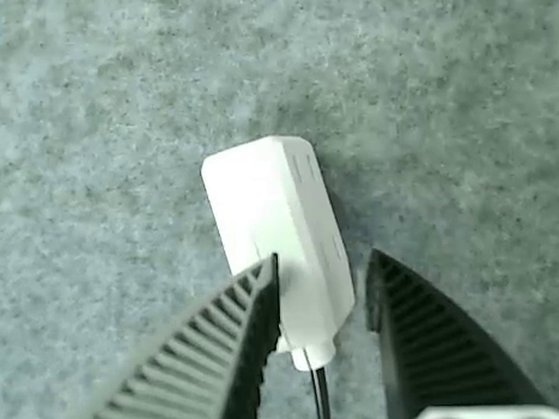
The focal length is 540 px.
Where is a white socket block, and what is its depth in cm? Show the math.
Position in the image: (277, 210)
Endpoints: (251, 141), (321, 367)
Span in the image = sqrt((321 - 251)^2 + (367 - 141)^2) = 237 px
Actual span: about 5.9 cm
Distance = focal length * actual span / span in the image = 540 * 5.9 / 237 = 13.4 cm
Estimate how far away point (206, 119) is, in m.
0.15
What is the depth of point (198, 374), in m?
0.09
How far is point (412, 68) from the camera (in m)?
0.15
